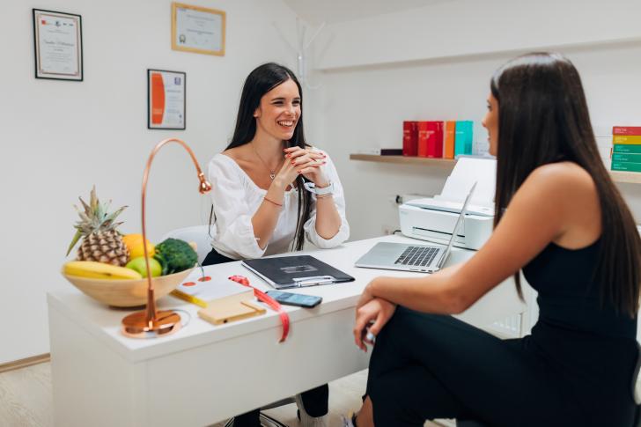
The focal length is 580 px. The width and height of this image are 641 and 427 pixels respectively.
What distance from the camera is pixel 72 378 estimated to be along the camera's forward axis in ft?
4.65

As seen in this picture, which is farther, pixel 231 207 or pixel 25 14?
pixel 25 14

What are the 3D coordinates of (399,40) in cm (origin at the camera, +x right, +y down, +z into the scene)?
(47, -103, 346)

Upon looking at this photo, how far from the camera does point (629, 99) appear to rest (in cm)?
263

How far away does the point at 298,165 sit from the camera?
6.73ft

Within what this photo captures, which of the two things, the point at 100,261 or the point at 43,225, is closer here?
the point at 100,261

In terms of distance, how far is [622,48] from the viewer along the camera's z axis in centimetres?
265

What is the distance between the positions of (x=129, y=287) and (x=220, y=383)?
0.29 m

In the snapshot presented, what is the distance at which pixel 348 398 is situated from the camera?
2.60m

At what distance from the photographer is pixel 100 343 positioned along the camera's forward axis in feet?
4.08

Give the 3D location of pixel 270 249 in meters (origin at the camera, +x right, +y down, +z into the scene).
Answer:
(-0.19, 0.14, 2.27)

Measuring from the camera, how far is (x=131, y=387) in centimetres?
115

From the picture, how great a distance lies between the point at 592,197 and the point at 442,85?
7.64 ft

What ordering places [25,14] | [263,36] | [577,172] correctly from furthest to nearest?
[263,36] > [25,14] > [577,172]

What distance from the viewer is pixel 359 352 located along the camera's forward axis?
1570 mm

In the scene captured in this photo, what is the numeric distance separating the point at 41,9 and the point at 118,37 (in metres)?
0.40

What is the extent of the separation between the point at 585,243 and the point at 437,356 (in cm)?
41

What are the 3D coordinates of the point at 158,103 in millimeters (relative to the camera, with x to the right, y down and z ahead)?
(-916, -621, 3266)

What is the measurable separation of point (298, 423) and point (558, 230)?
154 centimetres

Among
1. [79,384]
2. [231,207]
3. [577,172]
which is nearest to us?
[577,172]

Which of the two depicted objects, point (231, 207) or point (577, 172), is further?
point (231, 207)

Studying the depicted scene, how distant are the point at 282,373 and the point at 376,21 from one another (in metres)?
2.74

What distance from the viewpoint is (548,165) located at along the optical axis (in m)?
1.19
